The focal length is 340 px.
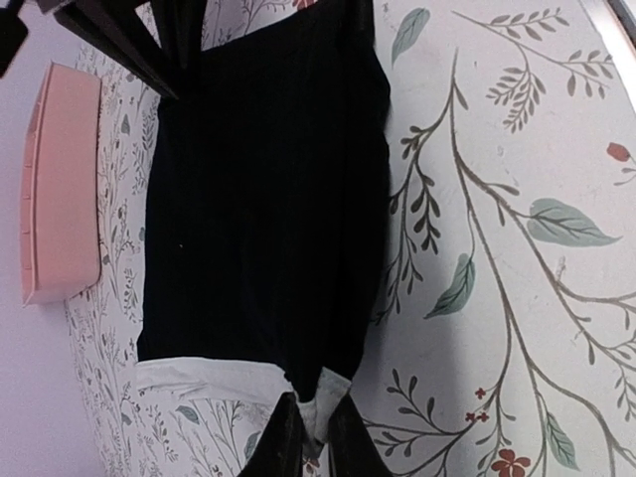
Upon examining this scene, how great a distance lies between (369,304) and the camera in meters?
0.12

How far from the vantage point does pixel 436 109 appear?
11.9 cm

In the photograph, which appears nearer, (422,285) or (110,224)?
(422,285)

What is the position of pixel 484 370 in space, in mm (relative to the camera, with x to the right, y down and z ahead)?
(62, 50, 106)

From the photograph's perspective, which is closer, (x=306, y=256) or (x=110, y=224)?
(x=306, y=256)

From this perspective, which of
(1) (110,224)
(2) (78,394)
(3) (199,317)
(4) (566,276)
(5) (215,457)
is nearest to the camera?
(4) (566,276)

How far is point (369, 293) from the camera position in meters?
0.12

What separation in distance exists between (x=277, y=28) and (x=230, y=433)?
24.9 cm

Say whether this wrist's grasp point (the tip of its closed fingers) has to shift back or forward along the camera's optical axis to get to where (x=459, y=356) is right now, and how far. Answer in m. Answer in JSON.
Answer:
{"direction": "forward", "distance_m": 0.019}

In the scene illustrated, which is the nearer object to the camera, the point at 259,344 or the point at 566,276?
the point at 566,276

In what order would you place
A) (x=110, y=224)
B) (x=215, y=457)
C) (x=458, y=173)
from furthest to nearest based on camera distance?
(x=110, y=224)
(x=215, y=457)
(x=458, y=173)

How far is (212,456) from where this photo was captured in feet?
0.68

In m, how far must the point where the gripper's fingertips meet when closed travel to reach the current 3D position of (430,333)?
0.05

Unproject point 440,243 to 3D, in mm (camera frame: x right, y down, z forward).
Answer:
(46, 4, 119)

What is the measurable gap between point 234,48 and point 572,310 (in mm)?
209

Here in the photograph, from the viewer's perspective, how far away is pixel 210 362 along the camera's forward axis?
18.6cm

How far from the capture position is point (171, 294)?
199 millimetres

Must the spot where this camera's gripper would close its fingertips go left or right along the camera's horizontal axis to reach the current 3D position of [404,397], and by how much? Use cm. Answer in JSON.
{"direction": "right", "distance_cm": 3.6}

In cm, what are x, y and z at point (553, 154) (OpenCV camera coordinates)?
(8.1, -2.7, 9.3)

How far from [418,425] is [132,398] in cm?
30.8

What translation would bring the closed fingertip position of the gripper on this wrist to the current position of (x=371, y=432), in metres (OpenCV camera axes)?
(0.025, 0.037, 0.039)

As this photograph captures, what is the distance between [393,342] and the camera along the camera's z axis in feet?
0.42

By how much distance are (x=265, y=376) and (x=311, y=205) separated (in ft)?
0.31

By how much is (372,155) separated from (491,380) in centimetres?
9.6

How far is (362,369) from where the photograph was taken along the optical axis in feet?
0.45

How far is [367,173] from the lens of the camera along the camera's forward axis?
0.12 metres

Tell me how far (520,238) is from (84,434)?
27.13 inches
